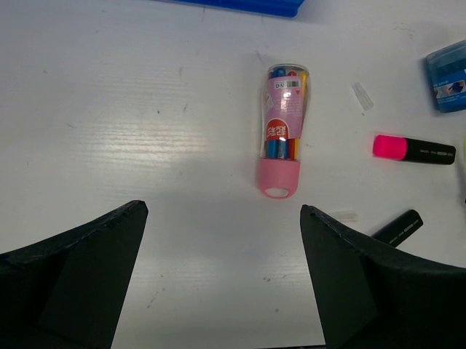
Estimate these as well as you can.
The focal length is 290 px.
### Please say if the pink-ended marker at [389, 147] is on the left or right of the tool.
In this image, the pink-ended marker sits on the gripper's right.

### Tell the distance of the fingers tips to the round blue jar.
From the fingertips, the distance to the round blue jar comes to 318mm.

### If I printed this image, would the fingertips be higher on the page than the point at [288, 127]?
No.

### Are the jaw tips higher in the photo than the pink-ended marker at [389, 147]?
No.

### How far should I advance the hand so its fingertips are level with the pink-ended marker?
Projected onto the approach axis, the distance from the fingertips to the pink-ended marker comes to 153mm.

